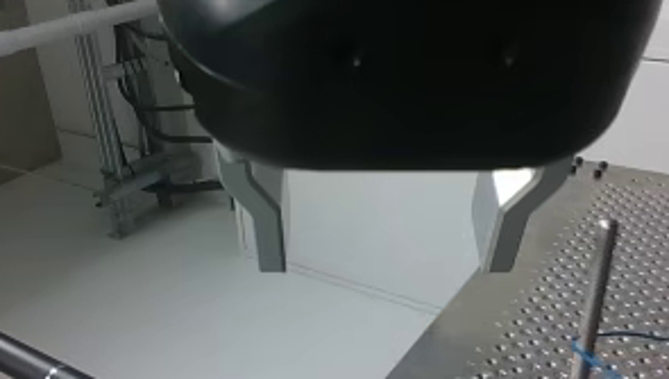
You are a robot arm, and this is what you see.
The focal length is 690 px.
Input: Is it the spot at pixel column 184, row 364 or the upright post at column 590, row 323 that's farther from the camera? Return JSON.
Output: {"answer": "spot at pixel column 184, row 364"}
